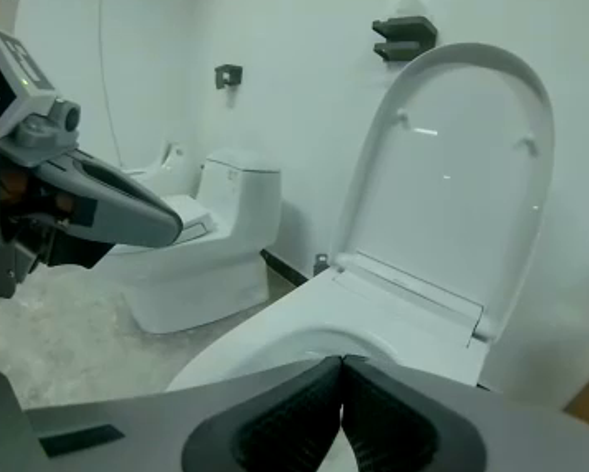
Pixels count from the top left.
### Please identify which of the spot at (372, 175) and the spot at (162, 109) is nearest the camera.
the spot at (372, 175)

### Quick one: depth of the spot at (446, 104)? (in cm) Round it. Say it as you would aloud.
thirty-nine centimetres

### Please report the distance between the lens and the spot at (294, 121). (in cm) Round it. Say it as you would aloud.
one hundred five centimetres

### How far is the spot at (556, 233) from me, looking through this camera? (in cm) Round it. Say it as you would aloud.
thirty-eight centimetres

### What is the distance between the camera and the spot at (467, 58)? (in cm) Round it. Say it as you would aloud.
thirty-three centimetres

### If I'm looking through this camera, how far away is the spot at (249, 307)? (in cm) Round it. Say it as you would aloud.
one hundred nine centimetres

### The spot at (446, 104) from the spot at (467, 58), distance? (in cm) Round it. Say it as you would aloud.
ten centimetres

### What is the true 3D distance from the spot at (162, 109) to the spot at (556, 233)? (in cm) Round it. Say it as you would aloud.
two hundred sixty-seven centimetres

